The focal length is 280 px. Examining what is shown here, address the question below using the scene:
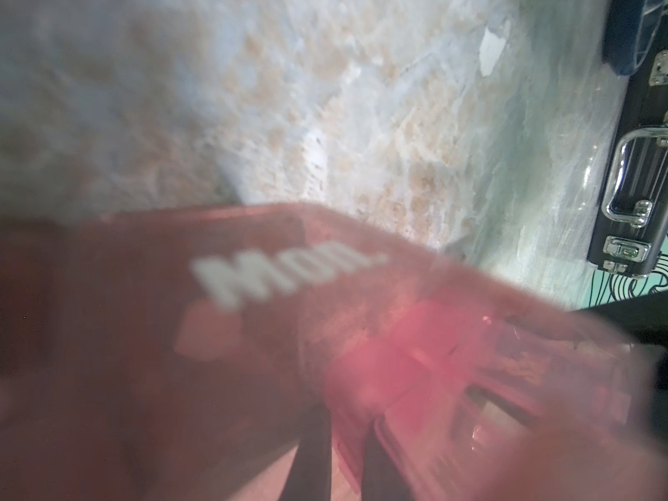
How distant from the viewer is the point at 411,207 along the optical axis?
0.335ft

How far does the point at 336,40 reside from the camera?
67 millimetres

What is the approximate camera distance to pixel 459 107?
0.344 feet

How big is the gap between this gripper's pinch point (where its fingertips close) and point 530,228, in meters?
0.179

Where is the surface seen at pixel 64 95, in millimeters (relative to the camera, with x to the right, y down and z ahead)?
(-40, -21, 43)

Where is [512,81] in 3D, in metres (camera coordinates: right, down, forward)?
(0.080, -0.071, 0.124)

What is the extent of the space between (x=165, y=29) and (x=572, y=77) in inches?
8.64

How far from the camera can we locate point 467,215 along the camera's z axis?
0.130 meters

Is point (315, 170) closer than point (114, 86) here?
No

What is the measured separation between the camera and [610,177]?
307 millimetres

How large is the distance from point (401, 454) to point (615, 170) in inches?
15.51

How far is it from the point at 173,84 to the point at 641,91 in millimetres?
401

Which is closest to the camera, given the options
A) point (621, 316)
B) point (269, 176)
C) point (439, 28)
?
point (269, 176)

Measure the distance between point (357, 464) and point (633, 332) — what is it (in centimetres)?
11.5

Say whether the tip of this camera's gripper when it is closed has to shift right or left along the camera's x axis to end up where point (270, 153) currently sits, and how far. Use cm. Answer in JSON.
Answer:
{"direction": "left", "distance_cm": 1.7}

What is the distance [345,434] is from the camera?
0.079 meters

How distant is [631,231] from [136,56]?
473 mm

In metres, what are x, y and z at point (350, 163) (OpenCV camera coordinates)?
(0.005, -0.023, 0.080)

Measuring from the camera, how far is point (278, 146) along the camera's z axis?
65mm

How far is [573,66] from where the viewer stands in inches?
6.44

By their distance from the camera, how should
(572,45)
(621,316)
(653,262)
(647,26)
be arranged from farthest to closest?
(653,262) > (647,26) > (572,45) > (621,316)

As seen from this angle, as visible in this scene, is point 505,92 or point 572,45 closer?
point 505,92

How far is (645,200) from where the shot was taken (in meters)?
0.298

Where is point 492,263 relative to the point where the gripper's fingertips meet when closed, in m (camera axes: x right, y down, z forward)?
(0.093, -0.044, 0.071)

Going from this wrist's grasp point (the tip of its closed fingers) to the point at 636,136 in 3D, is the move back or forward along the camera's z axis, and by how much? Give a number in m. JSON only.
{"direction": "forward", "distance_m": 0.181}

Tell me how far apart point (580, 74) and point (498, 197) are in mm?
108

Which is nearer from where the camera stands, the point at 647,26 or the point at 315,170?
the point at 315,170
